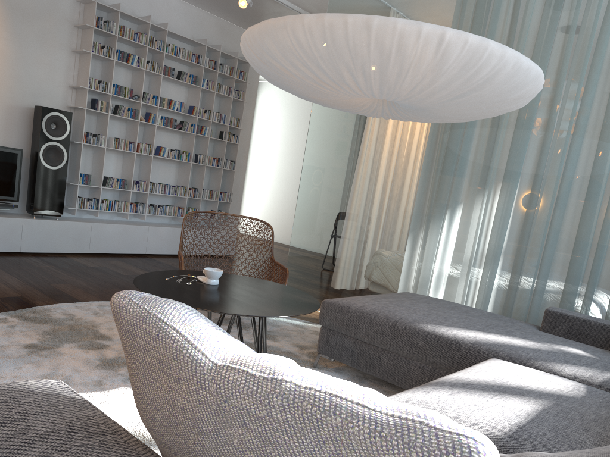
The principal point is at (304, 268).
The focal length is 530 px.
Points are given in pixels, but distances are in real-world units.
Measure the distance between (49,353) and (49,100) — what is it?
335cm

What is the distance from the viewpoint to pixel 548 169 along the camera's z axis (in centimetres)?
324

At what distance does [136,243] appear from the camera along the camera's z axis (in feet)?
18.3

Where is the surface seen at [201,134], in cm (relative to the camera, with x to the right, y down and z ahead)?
(-120, -154, 610)

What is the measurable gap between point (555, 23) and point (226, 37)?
4.16 m

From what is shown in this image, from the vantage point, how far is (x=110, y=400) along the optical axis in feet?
7.05

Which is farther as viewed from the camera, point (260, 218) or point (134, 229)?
point (260, 218)

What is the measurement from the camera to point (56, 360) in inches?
97.3

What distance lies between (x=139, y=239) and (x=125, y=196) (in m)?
0.49

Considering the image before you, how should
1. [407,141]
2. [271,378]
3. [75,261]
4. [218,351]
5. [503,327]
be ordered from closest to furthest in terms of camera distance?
[271,378], [218,351], [503,327], [407,141], [75,261]

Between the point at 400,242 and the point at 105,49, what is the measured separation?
344cm

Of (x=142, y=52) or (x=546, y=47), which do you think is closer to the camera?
(x=546, y=47)

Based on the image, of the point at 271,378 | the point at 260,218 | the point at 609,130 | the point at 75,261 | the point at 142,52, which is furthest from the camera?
the point at 260,218

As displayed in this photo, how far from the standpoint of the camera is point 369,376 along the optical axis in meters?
2.96

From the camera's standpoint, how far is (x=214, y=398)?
0.50 meters

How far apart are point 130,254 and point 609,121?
4505 mm

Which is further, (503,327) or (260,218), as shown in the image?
(260,218)

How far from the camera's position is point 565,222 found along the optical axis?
318cm

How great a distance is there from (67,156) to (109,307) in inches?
83.1

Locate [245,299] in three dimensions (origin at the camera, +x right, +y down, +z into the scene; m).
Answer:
(-0.26, 0.14, 2.30)

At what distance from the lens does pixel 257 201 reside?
953cm

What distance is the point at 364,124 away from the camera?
13.5 feet

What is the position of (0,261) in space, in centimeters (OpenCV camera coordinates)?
(-251, -5, 434)
